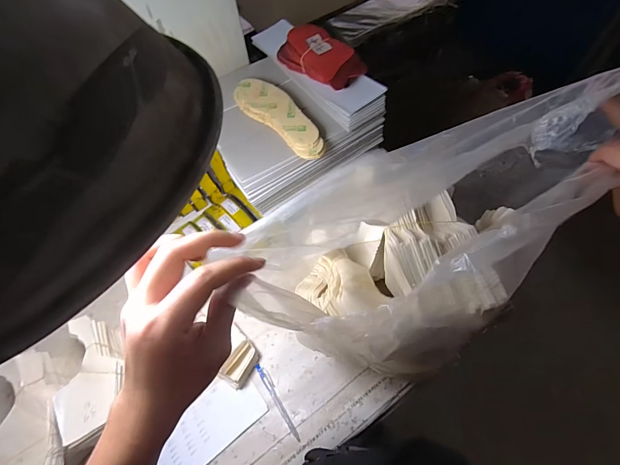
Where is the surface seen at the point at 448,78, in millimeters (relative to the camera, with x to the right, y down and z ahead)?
(665, -742, 1567)

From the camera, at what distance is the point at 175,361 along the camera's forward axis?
22.0 centimetres

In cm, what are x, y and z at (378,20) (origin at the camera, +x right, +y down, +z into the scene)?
(23.6, -73.0, 111.9)

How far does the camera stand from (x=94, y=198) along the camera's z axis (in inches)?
5.32

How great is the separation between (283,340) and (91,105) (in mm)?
552

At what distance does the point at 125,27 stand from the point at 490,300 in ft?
1.26

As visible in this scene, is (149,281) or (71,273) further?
(149,281)

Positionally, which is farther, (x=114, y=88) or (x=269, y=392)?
(x=269, y=392)

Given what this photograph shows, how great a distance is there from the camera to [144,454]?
0.797 ft

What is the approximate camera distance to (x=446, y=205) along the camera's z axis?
16.47 inches

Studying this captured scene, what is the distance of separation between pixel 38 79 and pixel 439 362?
511 millimetres

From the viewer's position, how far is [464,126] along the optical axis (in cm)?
39.0

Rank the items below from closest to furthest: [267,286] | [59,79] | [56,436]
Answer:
[59,79] < [267,286] < [56,436]

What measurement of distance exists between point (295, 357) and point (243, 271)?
0.42m

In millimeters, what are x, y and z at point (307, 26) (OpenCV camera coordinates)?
(-4, -411, 650)

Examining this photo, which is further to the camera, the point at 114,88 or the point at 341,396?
the point at 341,396

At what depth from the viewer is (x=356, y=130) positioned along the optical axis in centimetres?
64.6

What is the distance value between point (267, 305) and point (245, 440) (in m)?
0.43

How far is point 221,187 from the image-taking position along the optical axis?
2.530ft

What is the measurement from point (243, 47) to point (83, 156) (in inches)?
28.23

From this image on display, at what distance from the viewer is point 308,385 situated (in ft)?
1.90

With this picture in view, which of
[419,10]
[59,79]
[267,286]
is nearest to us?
[59,79]

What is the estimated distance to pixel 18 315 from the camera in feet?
0.41
